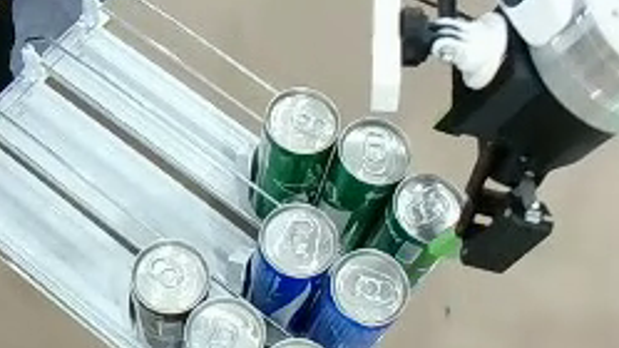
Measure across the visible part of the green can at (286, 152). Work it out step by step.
Real span ≈ 4.8 cm
Edges: (260, 145), (327, 164)
Span in pixels = sqrt((327 - 260)^2 + (164 - 145)^2) = 70 px
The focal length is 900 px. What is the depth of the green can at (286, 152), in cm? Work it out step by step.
Distance from the camera = focal length * real span / span in pixels = 900 * 4.8 / 70 = 61.7 cm
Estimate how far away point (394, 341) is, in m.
0.699
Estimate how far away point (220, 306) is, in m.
0.568
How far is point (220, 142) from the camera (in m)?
0.739
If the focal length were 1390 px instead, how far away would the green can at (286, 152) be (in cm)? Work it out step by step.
Distance from the camera = focal length * real span / span in pixels = 1390 * 4.8 / 70 = 95.3 cm
